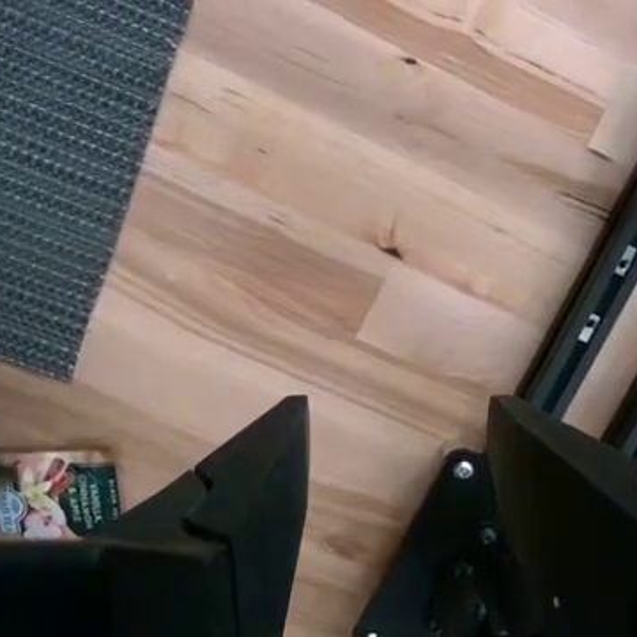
vertical gripper-frame offset to the dark sachet at column 61, row 496 in cm?
13.8 centimeters down
Left or right of the gripper: the dark sachet at column 61, row 496?
left
Would the hand remain short of the dark sachet at column 61, row 496 following a 7 centimeters forward move along its axis?
yes
